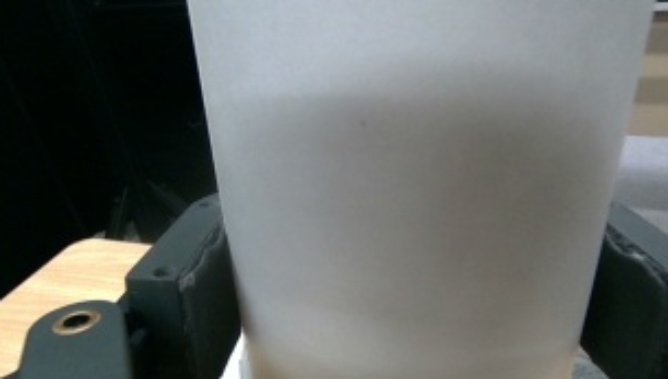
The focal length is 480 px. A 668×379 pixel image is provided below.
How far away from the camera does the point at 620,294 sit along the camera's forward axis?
0.07m

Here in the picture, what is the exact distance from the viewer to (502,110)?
0.155ft

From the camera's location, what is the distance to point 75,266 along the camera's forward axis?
535 mm

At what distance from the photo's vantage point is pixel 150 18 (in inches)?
48.50

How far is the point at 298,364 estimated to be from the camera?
7.0cm

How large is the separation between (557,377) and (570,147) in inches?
1.60

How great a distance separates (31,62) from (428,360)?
1.40 meters

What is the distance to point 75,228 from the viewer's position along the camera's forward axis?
53.99 inches

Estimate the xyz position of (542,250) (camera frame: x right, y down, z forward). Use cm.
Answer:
(2.6, 0.8, 5.7)

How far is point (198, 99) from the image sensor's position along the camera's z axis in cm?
135.8

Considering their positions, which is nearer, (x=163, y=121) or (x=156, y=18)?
(x=156, y=18)

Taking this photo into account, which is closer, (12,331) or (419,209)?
(419,209)

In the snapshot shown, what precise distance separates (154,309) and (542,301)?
0.174ft

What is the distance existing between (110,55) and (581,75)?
148.0 centimetres

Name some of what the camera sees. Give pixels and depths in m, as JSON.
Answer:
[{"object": "cup", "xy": [415, 152], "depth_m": 0.049}]

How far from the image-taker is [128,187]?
1.48 m

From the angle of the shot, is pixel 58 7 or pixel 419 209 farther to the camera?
pixel 58 7

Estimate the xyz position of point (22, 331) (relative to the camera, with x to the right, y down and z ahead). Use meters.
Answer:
(-0.287, 0.132, 0.454)
